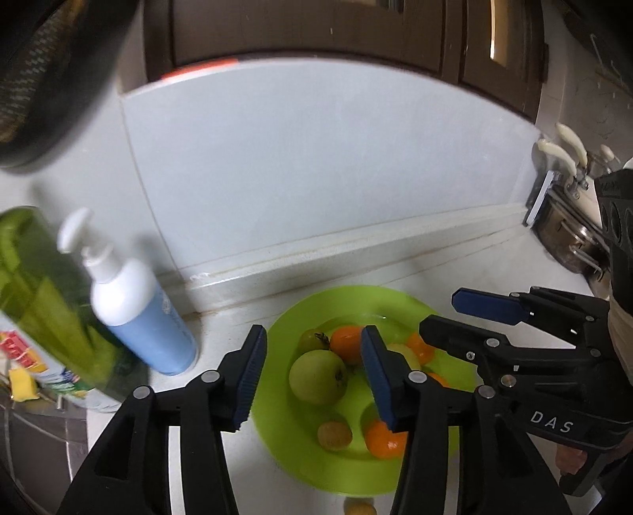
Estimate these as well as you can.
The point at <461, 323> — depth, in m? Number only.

0.112

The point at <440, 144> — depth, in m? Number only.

0.239

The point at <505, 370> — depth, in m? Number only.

0.071

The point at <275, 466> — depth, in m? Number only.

0.158

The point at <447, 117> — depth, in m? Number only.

0.212

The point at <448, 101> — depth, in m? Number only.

0.197

